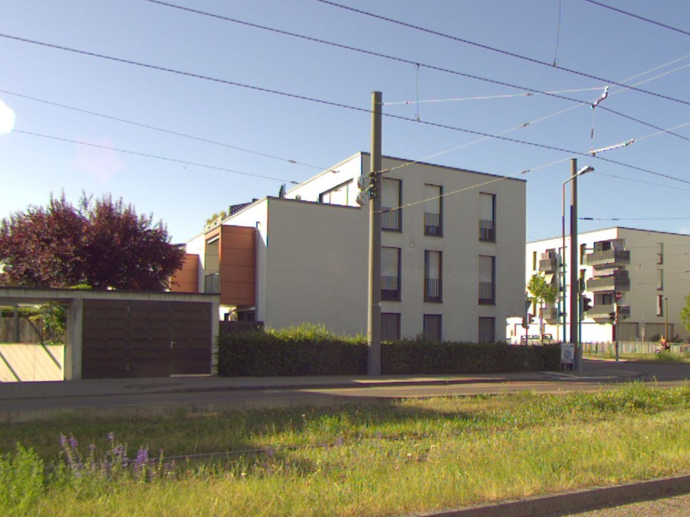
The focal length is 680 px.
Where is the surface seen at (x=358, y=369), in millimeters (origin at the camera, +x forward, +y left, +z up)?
(24381, -477, -3863)

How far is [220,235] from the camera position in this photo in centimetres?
2774

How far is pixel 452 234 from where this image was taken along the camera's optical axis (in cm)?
3164

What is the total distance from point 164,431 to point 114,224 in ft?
67.1

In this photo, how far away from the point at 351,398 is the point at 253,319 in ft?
42.7

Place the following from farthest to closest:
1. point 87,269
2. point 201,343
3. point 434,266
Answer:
point 434,266, point 87,269, point 201,343

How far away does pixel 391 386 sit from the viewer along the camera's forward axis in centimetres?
1737

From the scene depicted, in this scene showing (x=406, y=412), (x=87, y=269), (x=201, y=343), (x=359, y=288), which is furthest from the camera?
(x=359, y=288)

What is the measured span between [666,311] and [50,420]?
7797 cm

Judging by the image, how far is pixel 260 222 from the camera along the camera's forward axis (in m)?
27.6

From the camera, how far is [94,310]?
20788 millimetres

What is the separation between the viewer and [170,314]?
71.3 ft

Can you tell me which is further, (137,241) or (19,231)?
(19,231)

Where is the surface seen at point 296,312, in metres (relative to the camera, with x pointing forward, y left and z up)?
(27.55, 1.96, -2.10)

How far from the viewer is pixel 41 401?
13.6m

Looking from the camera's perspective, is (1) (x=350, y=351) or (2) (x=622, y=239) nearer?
(1) (x=350, y=351)

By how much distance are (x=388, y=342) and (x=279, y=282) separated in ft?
17.0

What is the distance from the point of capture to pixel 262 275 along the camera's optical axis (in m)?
27.1

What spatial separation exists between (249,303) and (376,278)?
18.3ft

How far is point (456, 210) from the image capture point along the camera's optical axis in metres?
31.9

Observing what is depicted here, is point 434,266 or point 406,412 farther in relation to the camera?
point 434,266

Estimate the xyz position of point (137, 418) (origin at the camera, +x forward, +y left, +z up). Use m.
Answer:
(10.69, 3.24, -2.42)

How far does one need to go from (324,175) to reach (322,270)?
20.3ft
